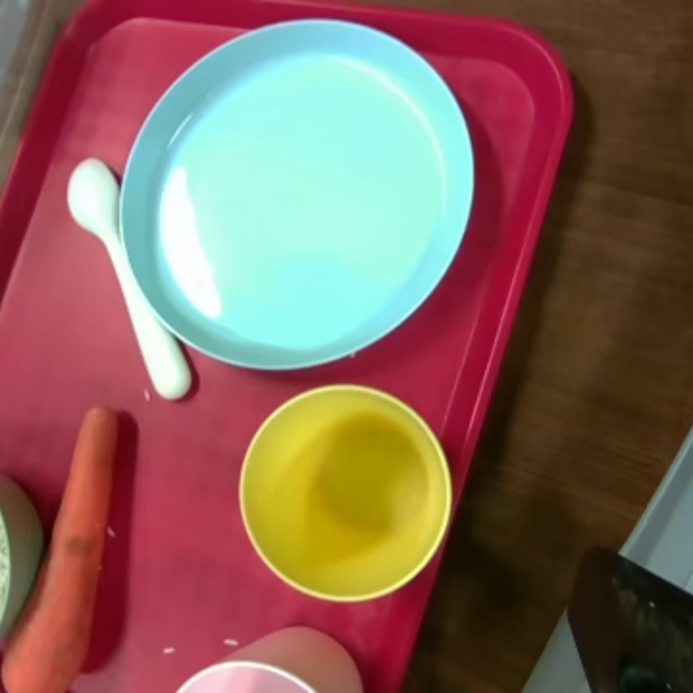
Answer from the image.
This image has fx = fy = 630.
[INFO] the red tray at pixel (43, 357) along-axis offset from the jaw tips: 26cm
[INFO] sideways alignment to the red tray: left: 14cm
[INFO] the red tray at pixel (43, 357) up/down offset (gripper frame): down: 9cm
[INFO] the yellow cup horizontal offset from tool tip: right: 3cm
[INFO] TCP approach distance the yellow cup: 17cm
